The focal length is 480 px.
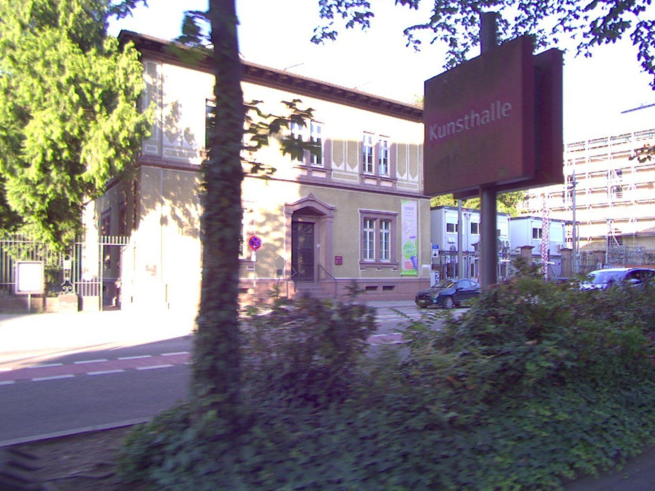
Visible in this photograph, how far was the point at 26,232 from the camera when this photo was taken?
17232mm

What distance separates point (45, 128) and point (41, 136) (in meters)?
0.46

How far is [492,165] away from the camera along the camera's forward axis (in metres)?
4.68

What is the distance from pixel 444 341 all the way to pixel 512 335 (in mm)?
982

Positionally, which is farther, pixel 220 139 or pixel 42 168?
pixel 42 168

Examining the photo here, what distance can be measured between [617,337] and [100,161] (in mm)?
13458

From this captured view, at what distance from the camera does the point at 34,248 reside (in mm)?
17822

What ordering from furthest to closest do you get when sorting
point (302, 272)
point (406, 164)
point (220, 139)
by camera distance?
point (406, 164) → point (302, 272) → point (220, 139)

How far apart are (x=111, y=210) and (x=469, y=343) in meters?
22.6

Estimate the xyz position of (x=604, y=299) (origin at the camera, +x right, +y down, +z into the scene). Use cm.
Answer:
(357, 67, 637)

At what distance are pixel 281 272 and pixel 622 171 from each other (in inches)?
2273

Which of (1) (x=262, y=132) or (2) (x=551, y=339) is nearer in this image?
(1) (x=262, y=132)

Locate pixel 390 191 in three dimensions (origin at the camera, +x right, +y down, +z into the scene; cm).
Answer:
(345, -285, 2686)

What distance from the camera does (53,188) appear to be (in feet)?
50.9

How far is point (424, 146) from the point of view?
5.47 meters

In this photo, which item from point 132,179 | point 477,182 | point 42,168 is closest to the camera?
point 477,182

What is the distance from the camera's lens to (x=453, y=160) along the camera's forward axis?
514 centimetres

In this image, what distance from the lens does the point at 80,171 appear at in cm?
1484

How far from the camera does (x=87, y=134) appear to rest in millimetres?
14546

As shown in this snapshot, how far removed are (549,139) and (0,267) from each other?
61.4 feet

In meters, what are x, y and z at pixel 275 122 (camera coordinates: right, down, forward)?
(-0.32, -0.73, 2.98)

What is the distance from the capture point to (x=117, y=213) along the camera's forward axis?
22337 mm

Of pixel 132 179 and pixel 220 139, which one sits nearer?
pixel 220 139
